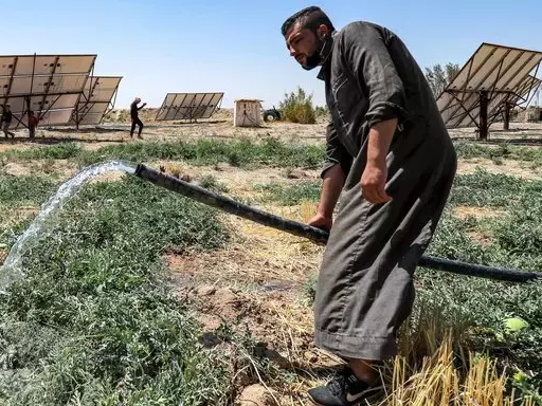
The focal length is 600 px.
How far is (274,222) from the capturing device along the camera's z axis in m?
2.95

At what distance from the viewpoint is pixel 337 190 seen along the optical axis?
2913 millimetres

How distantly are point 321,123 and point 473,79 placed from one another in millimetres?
14433

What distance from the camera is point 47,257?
12.3ft

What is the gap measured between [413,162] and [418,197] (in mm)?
140

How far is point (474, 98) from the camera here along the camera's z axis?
60.7 feet

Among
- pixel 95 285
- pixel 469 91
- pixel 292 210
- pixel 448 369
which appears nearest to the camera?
pixel 448 369

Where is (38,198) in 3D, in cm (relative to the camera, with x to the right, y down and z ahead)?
(-284, -6, 722)

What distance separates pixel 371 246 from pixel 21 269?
84.5 inches

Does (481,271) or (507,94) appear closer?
(481,271)

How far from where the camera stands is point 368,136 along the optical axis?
2239mm

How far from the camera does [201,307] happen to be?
127 inches

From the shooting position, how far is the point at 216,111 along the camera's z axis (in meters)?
41.4

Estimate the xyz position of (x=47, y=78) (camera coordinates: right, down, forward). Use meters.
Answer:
(-7.28, -4.05, 19.24)

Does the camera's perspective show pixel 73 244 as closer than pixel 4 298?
No

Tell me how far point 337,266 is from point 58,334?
1354 millimetres

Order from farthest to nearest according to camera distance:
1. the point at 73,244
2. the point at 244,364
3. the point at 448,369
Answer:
the point at 73,244 → the point at 244,364 → the point at 448,369

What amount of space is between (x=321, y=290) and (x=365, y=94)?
797 mm

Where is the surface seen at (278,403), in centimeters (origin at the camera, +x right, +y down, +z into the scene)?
(3, 84, 252)

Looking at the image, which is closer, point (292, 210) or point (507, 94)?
point (292, 210)

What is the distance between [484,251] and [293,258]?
1.46 meters

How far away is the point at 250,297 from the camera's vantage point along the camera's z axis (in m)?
3.47

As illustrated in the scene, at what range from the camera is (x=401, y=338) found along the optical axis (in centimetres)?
265
